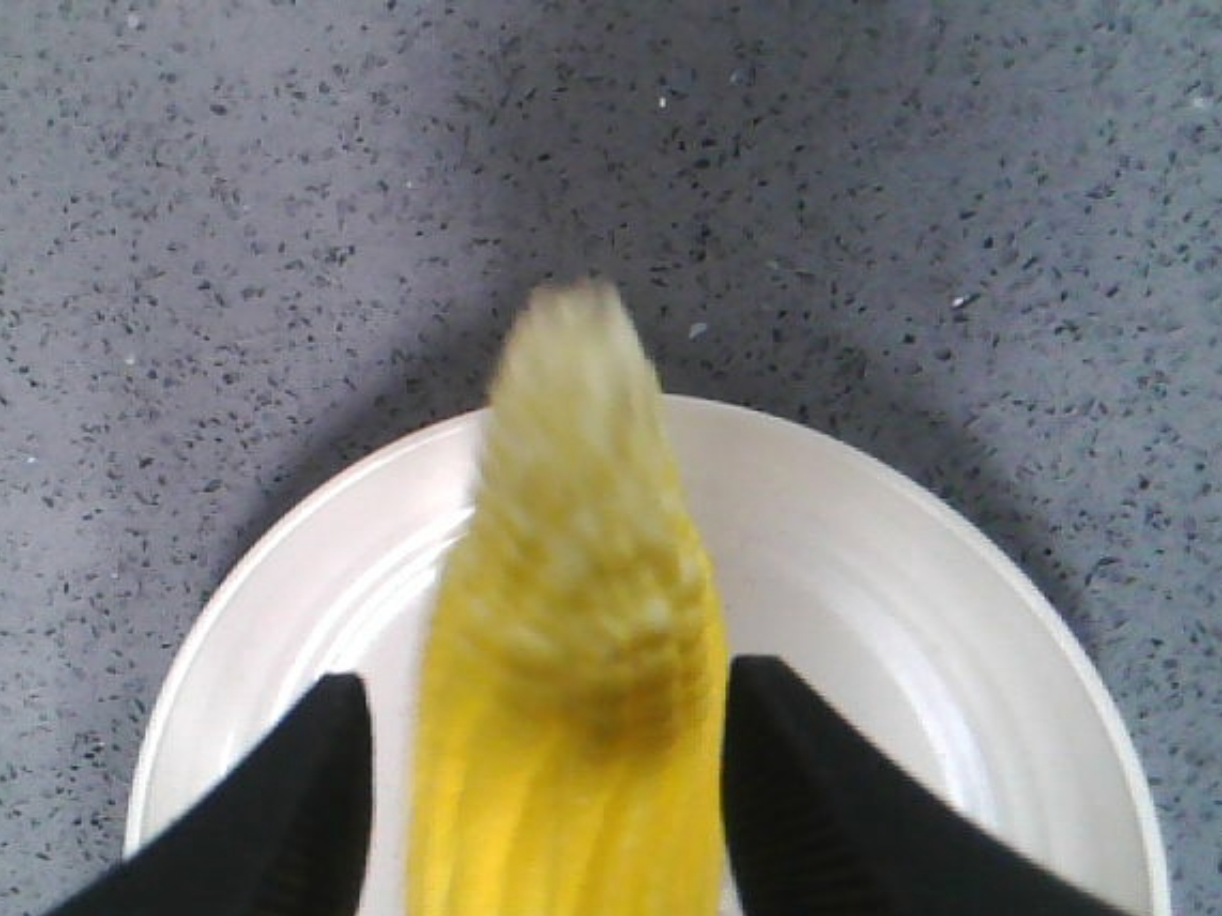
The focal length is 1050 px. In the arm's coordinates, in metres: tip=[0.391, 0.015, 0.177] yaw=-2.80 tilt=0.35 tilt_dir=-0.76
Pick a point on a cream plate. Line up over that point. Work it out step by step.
Cream plate: at (852, 576)
Spot straight below the gripper: (568, 686)
Error right in the image: about 0.046 m
Error up in the image: about 0.007 m
Image right, in the arm's axes = (cos(yaw), sin(yaw)) = (cos(-2.80), sin(-2.80)) = (-0.942, -0.335)
Image up, in the arm's axes = (-sin(yaw), cos(yaw)) = (0.335, -0.942)
Move = error right * image right + error up * image up = 0.046 * (-0.942, -0.335) + 0.007 * (0.335, -0.942) = (-0.041, -0.022) m
Target = tip + move = (0.391, 0.015) + (-0.041, -0.022) = (0.350, -0.007) m
Distance to move = sqrt((-0.041)^2 + (-0.022)^2) = 0.047 m
Lined up before moving (within 0.02 m)? 0.047 >= 0.02, so no
